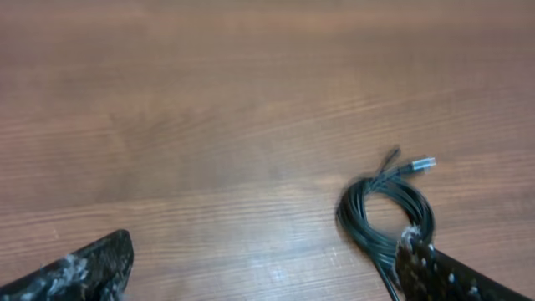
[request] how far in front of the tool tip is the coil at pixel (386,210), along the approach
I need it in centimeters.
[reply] 17.7 cm.
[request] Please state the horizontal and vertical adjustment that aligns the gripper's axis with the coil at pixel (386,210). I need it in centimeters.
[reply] 13.5 cm right, then 12.4 cm down.
